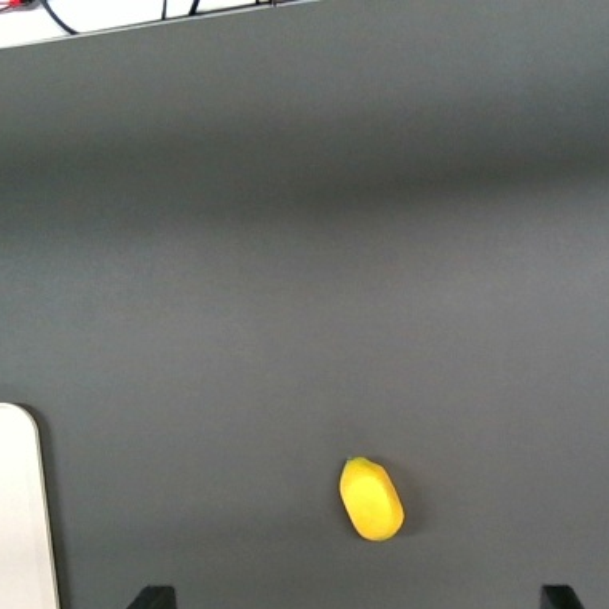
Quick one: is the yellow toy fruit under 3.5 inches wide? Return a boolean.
true
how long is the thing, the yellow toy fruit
3.0 inches
